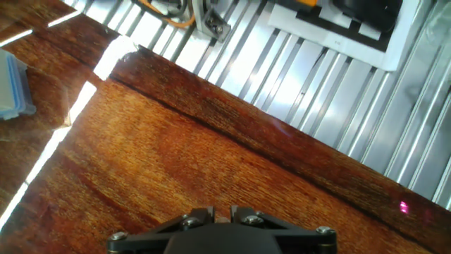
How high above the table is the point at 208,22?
1 inch

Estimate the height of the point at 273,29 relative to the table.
0 inches

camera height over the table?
19 inches

